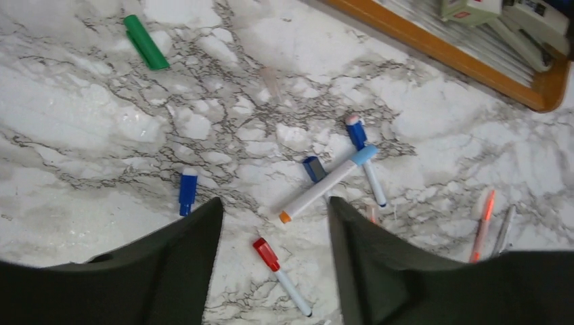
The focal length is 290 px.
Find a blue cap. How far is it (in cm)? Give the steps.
Pixel: (355, 130)
Edges: (349, 116), (363, 147)
Size in pixels = sqrt((363 - 349)^2 + (147 - 116)^2) = 34 px
Physical size: about 3.5 cm
Distance from the camera = focal length * physical size / size in pixels = 290 * 3.5 / 34 = 29.9 cm
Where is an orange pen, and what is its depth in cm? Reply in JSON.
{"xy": [483, 228], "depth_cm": 41.9}
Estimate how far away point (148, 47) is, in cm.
21.7
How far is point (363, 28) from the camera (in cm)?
30.5
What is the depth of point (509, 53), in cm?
39.1
